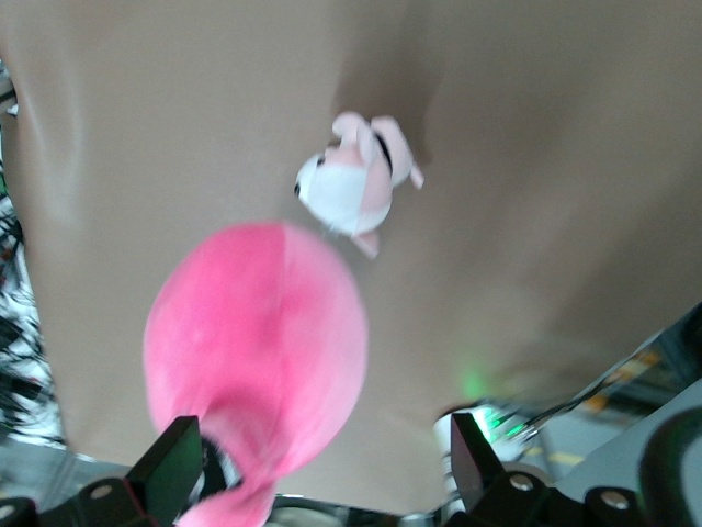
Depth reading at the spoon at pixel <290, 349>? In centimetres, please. I can't see the spoon here.
